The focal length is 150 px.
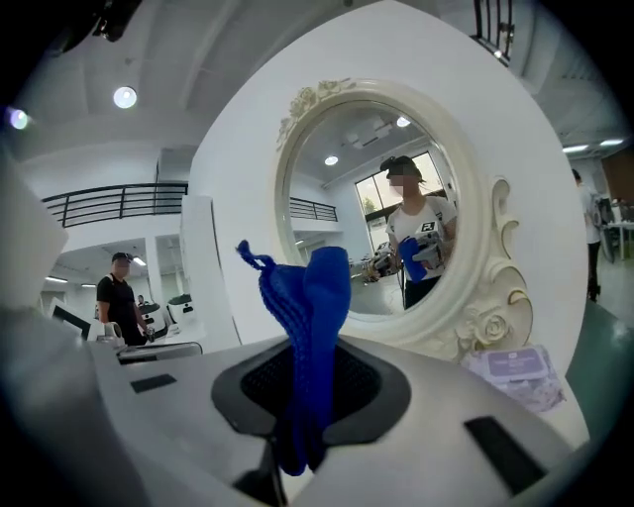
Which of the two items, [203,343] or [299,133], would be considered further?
[203,343]

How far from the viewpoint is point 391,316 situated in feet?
0.945

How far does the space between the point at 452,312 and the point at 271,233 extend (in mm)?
504

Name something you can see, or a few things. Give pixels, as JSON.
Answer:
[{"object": "mirror", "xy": [372, 213]}]

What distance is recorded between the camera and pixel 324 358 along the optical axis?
0.075 meters

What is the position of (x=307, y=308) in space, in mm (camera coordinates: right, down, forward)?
(-5, 31, 87)

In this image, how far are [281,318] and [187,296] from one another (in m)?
2.681

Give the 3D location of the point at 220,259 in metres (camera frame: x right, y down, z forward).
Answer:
(-0.759, 0.020, 1.064)

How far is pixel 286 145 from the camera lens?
15.68 inches

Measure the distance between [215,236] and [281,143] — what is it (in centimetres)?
100.7

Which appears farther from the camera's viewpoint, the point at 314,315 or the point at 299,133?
the point at 299,133

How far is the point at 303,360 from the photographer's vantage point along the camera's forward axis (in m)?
0.074

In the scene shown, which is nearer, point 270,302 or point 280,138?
point 270,302

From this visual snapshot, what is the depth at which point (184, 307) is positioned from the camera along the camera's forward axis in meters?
1.765

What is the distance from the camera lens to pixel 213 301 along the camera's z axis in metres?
0.995

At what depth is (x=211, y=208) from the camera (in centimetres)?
108.7

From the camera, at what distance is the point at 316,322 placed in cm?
8.2

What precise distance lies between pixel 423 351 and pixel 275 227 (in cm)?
49.9
